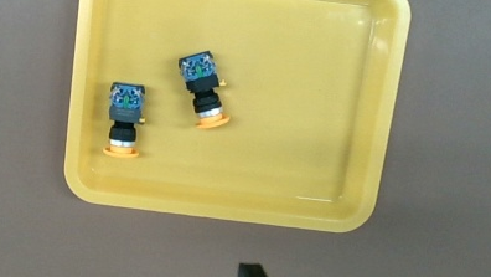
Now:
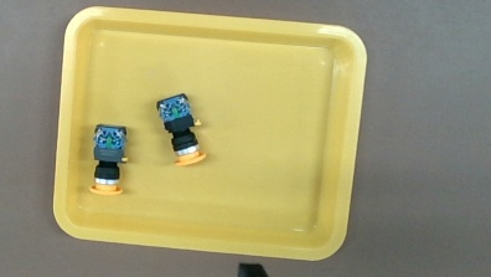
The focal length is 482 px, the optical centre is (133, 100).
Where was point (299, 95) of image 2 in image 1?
[332, 56]
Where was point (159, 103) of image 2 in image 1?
[181, 61]
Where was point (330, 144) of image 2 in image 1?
[363, 110]
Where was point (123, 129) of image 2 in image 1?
[141, 88]
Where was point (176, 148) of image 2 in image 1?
[198, 110]
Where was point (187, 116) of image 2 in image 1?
[212, 75]
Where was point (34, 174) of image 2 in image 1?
[43, 133]
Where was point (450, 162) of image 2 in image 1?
[490, 133]
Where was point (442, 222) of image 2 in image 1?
[476, 197]
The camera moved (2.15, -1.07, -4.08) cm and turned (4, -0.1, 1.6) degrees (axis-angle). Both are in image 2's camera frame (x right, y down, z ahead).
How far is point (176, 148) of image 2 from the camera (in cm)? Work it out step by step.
In image 1: (198, 110)
Lens distortion: small
Corrected for the turn = (198, 110) rotated by (-4, 0.1, -1.6) degrees = (200, 142)
Parallax in x = 200 − 176 = 24 px
Pixels from centre = 200 − 133 = 67 px
Depth = (focal length × move right − pixels from centre × move ahead) / parallax = (482 × 2.15 − 67 × (-4.08)) / 24 = (1036.3 − (-273.36)) / 24 = 1309.66 / 24 = 54.6 cm
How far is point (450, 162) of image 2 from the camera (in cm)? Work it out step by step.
In image 1: (490, 133)
Lens distortion: too large to triangulate
Depth ≈ 55.0 cm
